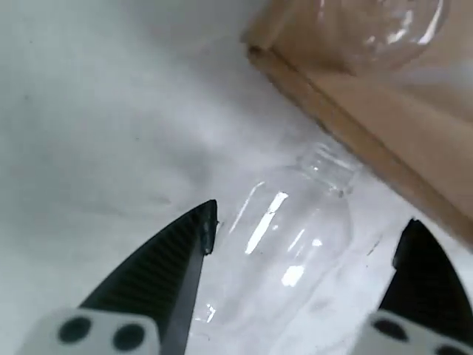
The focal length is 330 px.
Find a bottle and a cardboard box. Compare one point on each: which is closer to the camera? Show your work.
Bottle: pixel (288, 233), depth ~ 15.5 cm
Cardboard box: pixel (404, 118), depth ~ 12.9 cm
Compare the depths: 12.9 < 15.5
Closer to the camera: cardboard box
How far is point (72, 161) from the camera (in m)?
0.15
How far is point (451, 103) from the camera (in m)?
0.13
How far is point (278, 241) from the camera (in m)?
0.16
